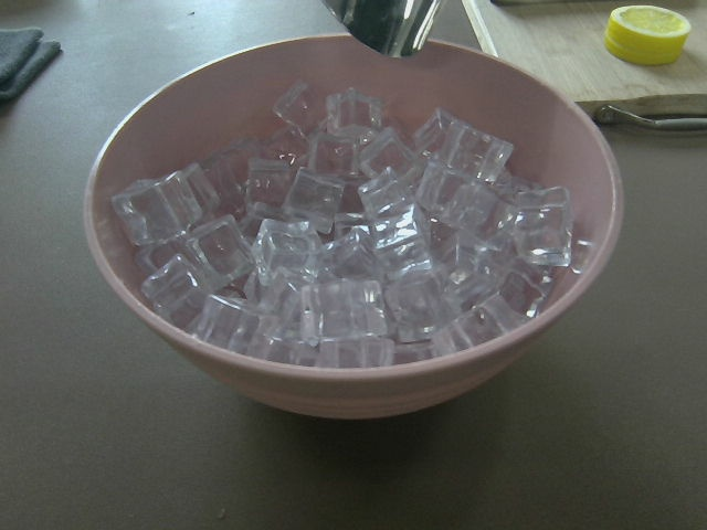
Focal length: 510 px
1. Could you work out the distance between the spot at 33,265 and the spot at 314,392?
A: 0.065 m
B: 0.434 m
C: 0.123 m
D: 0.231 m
D
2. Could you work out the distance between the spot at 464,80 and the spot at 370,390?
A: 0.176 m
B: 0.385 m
A
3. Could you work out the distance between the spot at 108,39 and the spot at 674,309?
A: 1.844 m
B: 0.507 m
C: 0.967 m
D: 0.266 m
B
